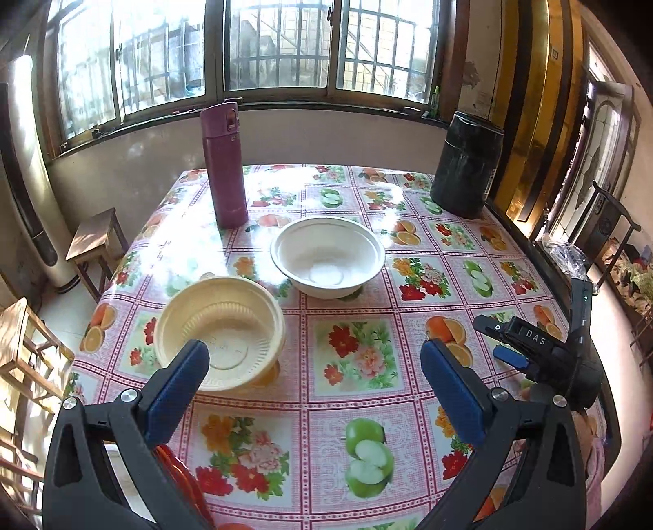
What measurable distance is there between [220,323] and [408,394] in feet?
0.791

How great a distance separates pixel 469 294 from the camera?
0.352m

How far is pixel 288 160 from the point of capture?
1.224 metres

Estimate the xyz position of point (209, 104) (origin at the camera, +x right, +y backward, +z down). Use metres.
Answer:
(-0.564, -1.069, -0.879)

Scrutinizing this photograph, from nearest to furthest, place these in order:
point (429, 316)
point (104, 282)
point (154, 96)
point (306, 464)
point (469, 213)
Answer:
point (306, 464), point (429, 316), point (469, 213), point (154, 96), point (104, 282)

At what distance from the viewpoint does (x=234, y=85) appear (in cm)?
110.2

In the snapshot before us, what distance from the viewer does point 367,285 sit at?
357mm

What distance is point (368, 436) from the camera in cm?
20.7

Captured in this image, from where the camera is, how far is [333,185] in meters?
0.587

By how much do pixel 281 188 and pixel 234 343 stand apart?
396 mm

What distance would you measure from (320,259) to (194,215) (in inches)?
11.27

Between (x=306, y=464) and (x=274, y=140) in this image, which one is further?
(x=274, y=140)

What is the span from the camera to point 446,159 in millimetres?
502

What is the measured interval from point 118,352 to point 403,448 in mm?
357

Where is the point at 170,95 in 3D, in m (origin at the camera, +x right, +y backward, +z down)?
(-0.825, -1.019, -0.989)

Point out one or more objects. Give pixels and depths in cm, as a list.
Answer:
- cream bowl (220, 330): 29.0 cm
- white bowl (327, 255): 39.1 cm
- purple flask (224, 162): 36.5 cm

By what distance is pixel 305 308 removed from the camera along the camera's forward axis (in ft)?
1.065

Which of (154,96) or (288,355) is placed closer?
(288,355)
